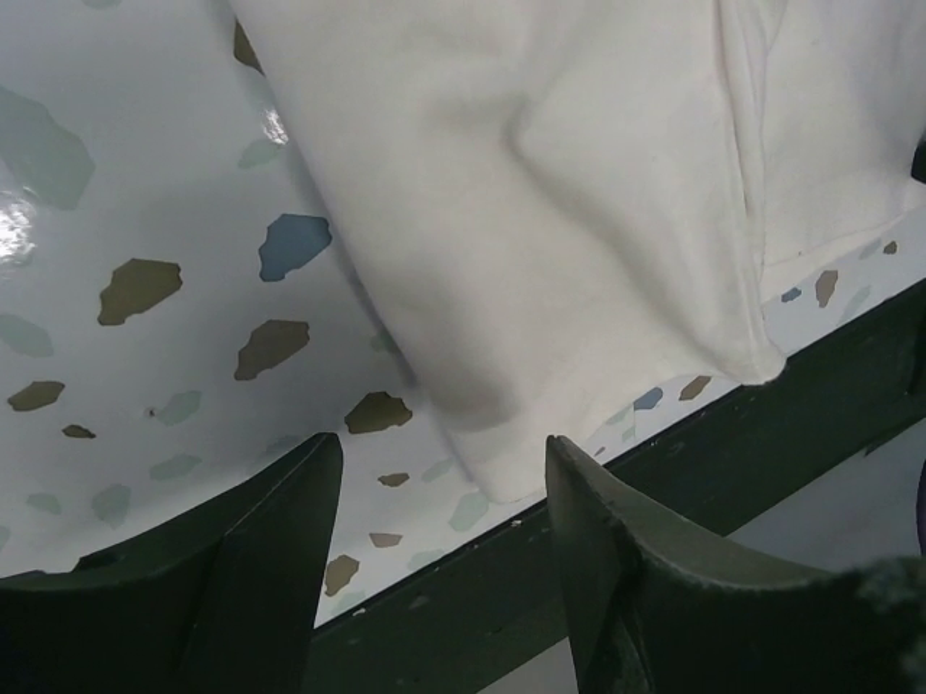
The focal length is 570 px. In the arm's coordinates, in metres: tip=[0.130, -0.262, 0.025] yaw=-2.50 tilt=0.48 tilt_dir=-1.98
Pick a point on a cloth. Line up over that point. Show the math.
Cloth: at (573, 188)
Spot straight below the gripper: (414, 400)
Error right in the picture: about 0.044 m
Error up in the picture: about 0.058 m
Picture right, in the arm's axes = (cos(yaw), sin(yaw)) = (cos(-2.50), sin(-2.50)) = (-0.801, -0.598)
Picture up, in the arm's axes = (-sin(yaw), cos(yaw)) = (0.598, -0.801)
Move = error right * picture right + error up * picture up = 0.044 * (-0.801, -0.598) + 0.058 * (0.598, -0.801) = (-0.001, -0.073) m
Target = tip + move = (0.130, -0.262) + (-0.001, -0.073) = (0.129, -0.335) m
Length of the move = sqrt((-0.001)^2 + (-0.073)^2) = 0.073 m
Already lined up (within 0.02 m)? 0.073 >= 0.02, so no
